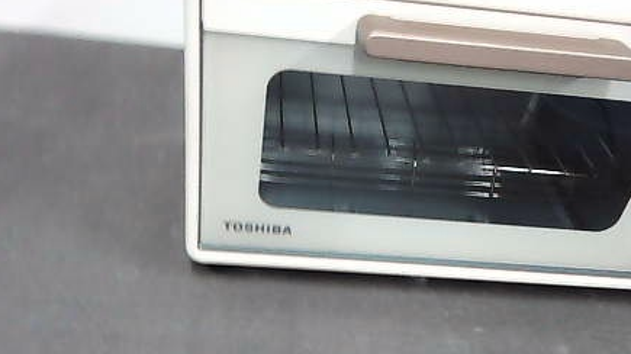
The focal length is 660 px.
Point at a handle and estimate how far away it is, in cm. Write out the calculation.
Position in the image: (388, 38)
Edge pixels: (499, 68), (503, 31)
Span in the image = √((503 - 499)² + (68 - 31)²) = 37 px
True span ≈ 1.8 cm
Depth = focal length · true span / span in the image = 660 · 1.8 / 37 = 32.1 cm
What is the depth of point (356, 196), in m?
0.387
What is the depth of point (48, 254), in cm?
43.1
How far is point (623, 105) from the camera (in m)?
0.356
